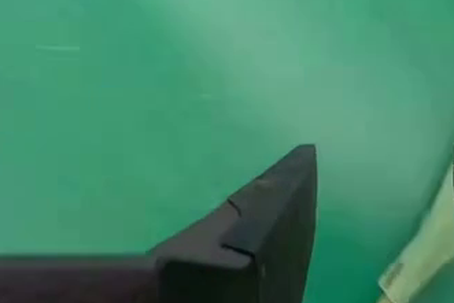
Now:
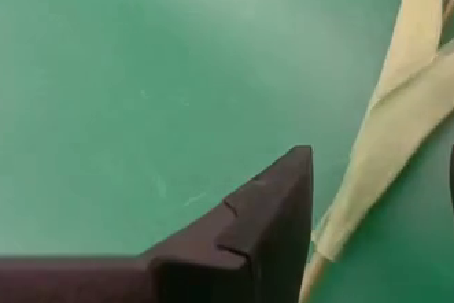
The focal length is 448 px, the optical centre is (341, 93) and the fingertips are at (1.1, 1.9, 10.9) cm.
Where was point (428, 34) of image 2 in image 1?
out of view
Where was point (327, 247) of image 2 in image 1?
[397, 296]
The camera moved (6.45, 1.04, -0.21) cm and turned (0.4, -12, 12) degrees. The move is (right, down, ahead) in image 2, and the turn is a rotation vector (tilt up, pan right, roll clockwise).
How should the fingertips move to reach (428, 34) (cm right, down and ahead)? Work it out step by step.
Same point in image 1: out of view, so can't triangulate
Depth ≈ 12.9 cm
Right of the camera = (x - centre x) * depth / focal length = (428 - 341) * 12.9 / 448 = 2.5 cm
Down from the camera = (y - centre y) * depth / focal length = (34 - 93) * 12.9 / 448 = -1.7 cm
From the fingertips = (right, down, depth) - fingertips = (2.5, -1.7, 12.9) - (1.1, 1.9, 10.9) = (1.4, -3.6, 2.0) cm
Would closing now pinch that exact spot? no
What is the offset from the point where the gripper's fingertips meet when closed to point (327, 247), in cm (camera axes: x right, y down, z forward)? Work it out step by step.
Same point in image 1: (397, 296)
Lens distortion: small
Without the rotation = (397, 296) rotated by (-0.4, 12, -12) degrees = (541, 285)
Parallax in x = 541 - 327 = 214 px
Pixels from centre = 541 - 341 = 200 px
Depth = (focal length * move right - pixels from centre * move ahead) / parallax = (448 * 6.45 - 200 * (-0.21)) / 214 = (2889.6 - (-42)) / 214 = 2931.6 / 214 = 13.7 cm
Right of the camera = (x - centre x) * depth / focal length = (327 - 341) * 13.7 / 448 = -0.4 cm
Down from the camera = (y - centre y) * depth / focal length = (247 - 93) * 13.7 / 448 = 4.7 cm
From the fingertips = (right, down, depth) - fingertips = (-0.4, 4.7, 13.7) - (1.1, 1.9, 10.9) = (-1.5, 2.8, 2.8) cm
Would closing now pinch that exact spot? no
